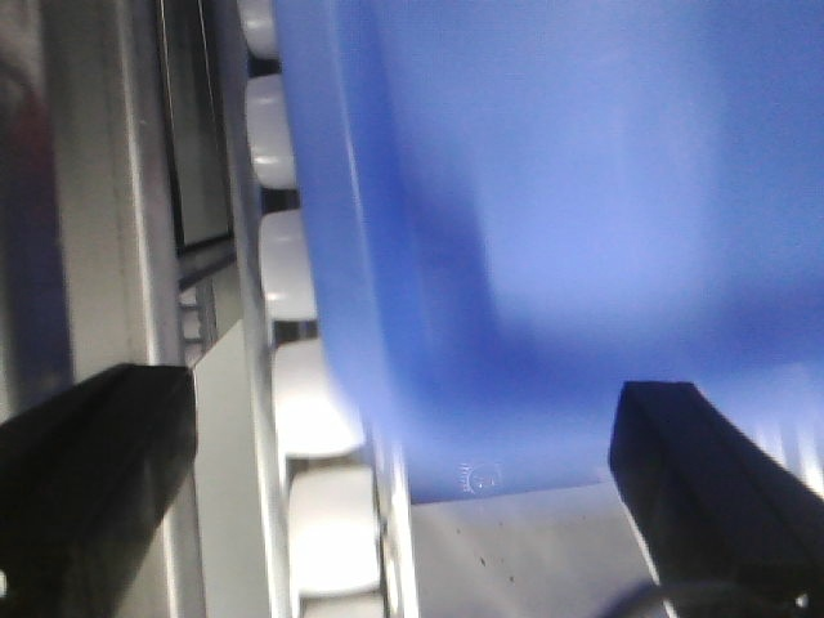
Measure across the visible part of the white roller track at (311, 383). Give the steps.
True span: about 3.9 cm
Edges: (303, 340), (324, 455)
Span in pixels = sqrt((324 - 303)^2 + (455 - 340)^2) = 117 px
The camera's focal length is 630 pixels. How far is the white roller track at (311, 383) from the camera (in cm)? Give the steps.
Depth = focal length * true span / span in pixels = 630 * 3.9 / 117 = 21.0 cm
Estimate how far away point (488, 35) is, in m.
0.22
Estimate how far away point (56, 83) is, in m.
0.19
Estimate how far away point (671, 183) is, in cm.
21.6
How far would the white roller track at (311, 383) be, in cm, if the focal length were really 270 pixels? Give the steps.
Depth = focal length * true span / span in pixels = 270 * 3.9 / 117 = 9.0 cm
